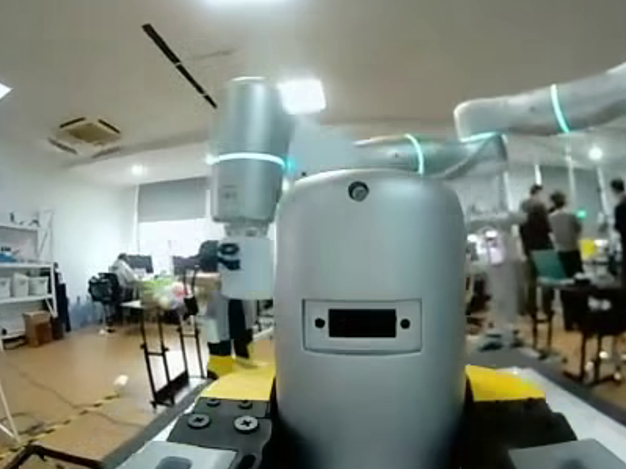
In this image, the depth of the probe near (371, 358) is roughly 0.07 m.
In this image, the depth of the spot at pixel (490, 126) is roughly 0.57 m.
In this image, the depth of the spot at pixel (156, 170) is roughly 4.88 m.
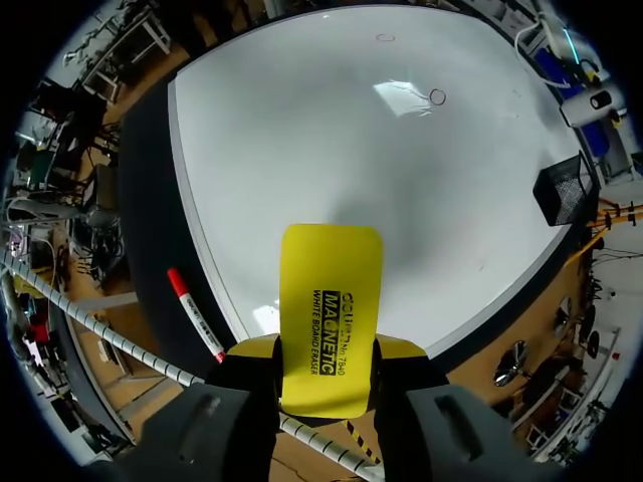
In this image, the depth of the spot at pixel (284, 112) is roughly 0.21 m.
In this image, the depth of the marker near (196, 314) is roughly 0.20 m.
In this image, the depth of the spot at pixel (356, 343) is roughly 0.09 m.
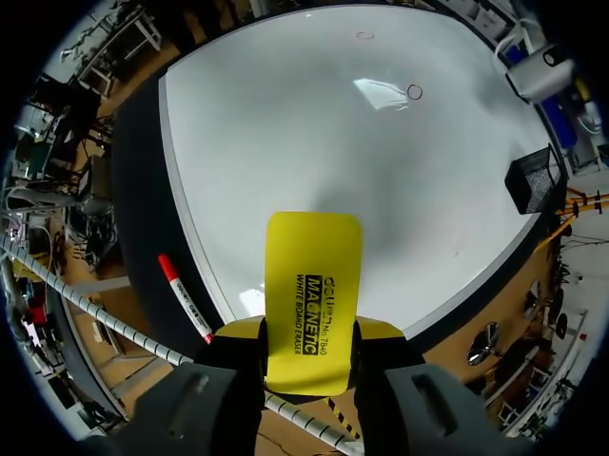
In this image, the depth of the spot at pixel (220, 199) is roughly 0.21 m.
In this image, the depth of the spot at pixel (452, 235) is roughly 0.20 m.
In this image, the depth of the spot at pixel (156, 282) is roughly 0.21 m.
